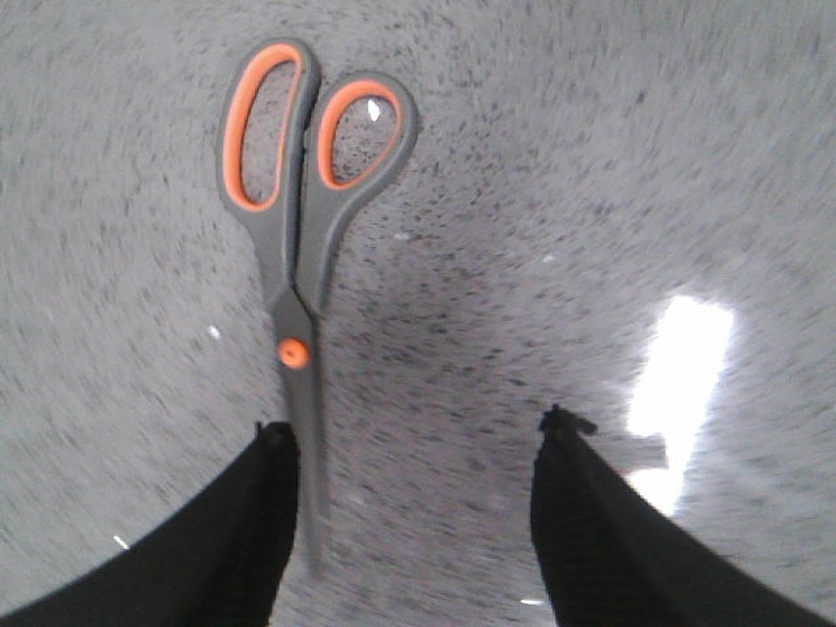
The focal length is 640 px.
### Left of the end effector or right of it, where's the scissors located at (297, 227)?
left

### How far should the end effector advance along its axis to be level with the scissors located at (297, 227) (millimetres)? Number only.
144

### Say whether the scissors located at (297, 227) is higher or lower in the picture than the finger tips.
higher

